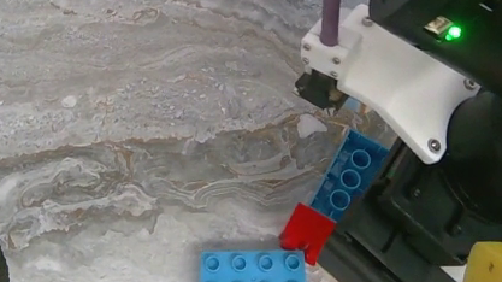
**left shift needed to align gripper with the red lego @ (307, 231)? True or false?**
false

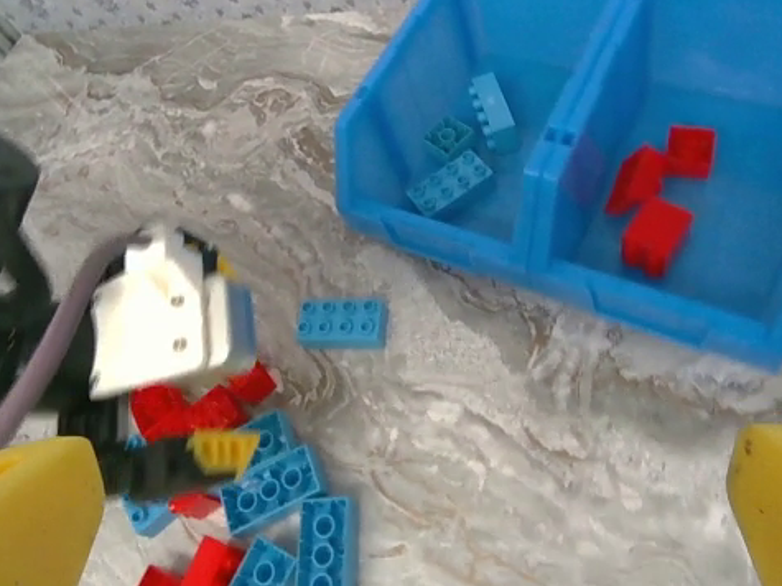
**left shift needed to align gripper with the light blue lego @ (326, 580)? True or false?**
true

